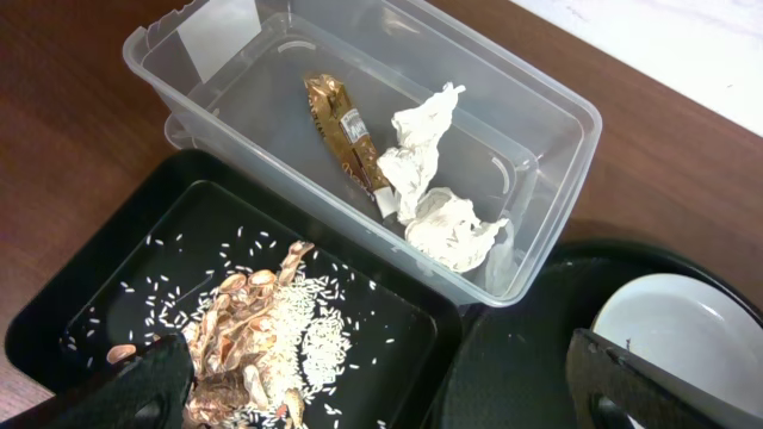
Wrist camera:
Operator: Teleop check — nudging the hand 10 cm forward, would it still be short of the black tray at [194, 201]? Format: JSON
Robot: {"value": true}
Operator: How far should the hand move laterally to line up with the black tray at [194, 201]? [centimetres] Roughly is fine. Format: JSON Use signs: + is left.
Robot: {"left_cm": 16}
